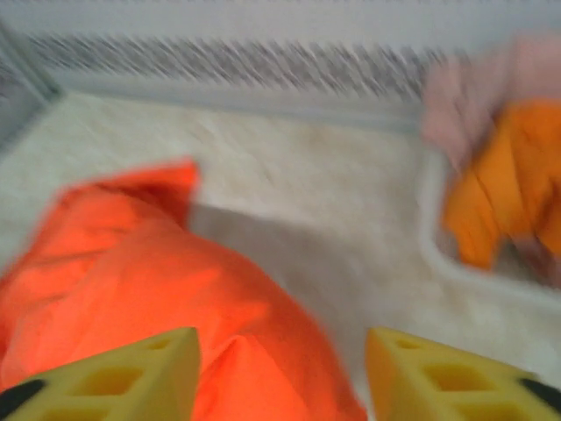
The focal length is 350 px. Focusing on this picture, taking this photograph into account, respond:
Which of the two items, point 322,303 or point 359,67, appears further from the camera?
point 359,67

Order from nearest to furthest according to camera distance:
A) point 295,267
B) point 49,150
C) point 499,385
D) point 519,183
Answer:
point 499,385 < point 519,183 < point 295,267 < point 49,150

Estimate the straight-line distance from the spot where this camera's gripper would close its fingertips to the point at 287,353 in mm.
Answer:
122

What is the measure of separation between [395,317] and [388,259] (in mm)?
66

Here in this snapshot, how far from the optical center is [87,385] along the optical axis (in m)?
0.066

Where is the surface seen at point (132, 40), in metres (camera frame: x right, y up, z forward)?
(-0.244, 0.286, 0.563)

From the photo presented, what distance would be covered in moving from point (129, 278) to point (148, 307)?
0.033 metres

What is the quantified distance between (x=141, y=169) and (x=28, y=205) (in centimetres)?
18.9

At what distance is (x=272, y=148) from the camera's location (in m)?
0.512

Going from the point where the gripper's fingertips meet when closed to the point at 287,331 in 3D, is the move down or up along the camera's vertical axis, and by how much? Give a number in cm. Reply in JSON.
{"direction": "down", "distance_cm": 3.9}

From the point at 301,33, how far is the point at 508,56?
242 millimetres

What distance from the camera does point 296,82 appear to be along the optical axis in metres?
0.516

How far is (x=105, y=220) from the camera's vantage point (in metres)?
0.379

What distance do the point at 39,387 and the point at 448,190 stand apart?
316 mm

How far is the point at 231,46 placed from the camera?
19.82 inches

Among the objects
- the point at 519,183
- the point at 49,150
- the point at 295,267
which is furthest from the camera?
the point at 49,150

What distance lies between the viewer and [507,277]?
1.133ft

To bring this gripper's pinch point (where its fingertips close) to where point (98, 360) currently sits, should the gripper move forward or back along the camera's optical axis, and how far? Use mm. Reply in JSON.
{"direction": "back", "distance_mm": 22}

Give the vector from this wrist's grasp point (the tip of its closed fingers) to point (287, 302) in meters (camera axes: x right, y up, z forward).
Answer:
(0.004, -0.027, 0.153)

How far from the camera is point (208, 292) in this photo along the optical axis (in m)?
0.235

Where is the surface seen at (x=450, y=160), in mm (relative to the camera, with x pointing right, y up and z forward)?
(155, 49, 312)

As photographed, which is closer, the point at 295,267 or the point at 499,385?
the point at 499,385

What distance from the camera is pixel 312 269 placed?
395mm

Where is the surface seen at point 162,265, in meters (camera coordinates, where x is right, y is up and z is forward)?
(-0.090, -0.039, 0.263)

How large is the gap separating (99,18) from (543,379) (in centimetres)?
73.8

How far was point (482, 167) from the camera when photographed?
302mm

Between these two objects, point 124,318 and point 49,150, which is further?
point 49,150
